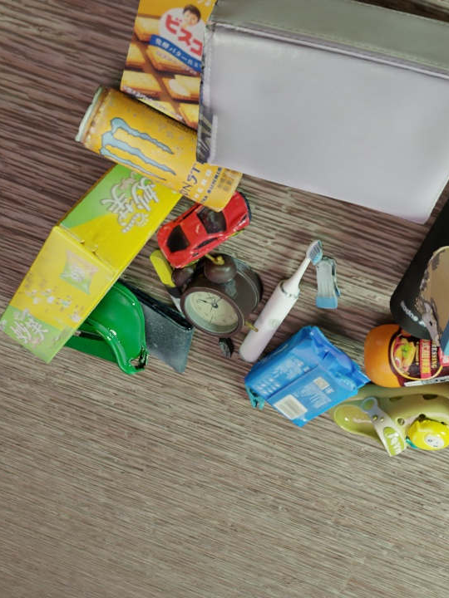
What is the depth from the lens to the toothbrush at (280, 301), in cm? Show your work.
Edges: (319, 241), (242, 358)
Actual span across the view ≈ 15.4 cm
Apparent span = √((319 − 242)² + (358 − 241)²) = 140 px
Focal length ≈ 760 px
Depth = focal length × actual span ÷ apparent span = 760 × 15.4 ÷ 140 = 83.6 cm
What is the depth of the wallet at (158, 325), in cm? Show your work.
Edges: (117, 281), (193, 332)
Actual span across the view ≈ 11.2 cm
Apparent span = √((193 − 117)² + (332 − 281)²) = 92 px
Depth = focal length × actual span ÷ apparent span = 760 × 11.2 ÷ 92 = 92.5 cm
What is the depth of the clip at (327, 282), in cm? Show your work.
Edges: (327, 256), (327, 309)
Actual span across the view ≈ 5.4 cm
Apparent span = 309 − 256 = 53 px
Depth = focal length × actual span ÷ apparent span = 760 × 5.4 ÷ 53 = 77.4 cm
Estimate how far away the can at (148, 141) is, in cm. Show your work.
Edges: (86, 111), (237, 186)
Actual span across the view ≈ 15.4 cm
Apparent span = √((237 − 86)² + (186 − 111)²) = 169 px
Depth = focal length × actual span ÷ apparent span = 760 × 15.4 ÷ 169 = 69.3 cm
